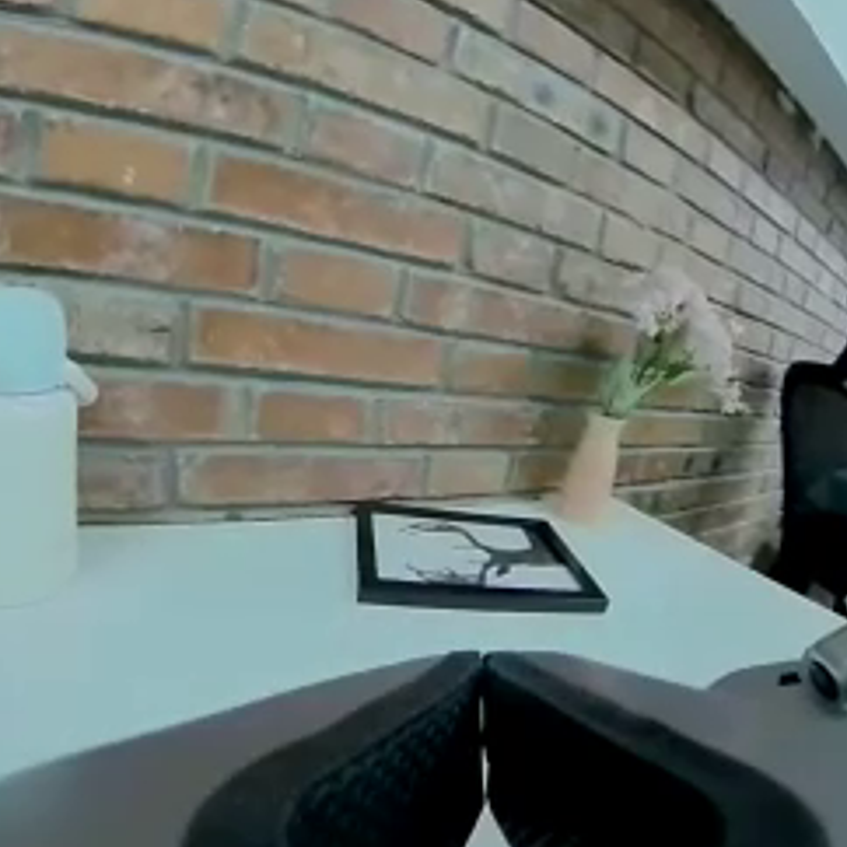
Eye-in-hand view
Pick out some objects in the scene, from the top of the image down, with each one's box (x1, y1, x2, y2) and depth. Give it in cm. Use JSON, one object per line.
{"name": "flower vase", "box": [556, 413, 626, 525], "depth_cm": 58.4}
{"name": "black picture frame", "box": [354, 504, 609, 612], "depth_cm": 35.3}

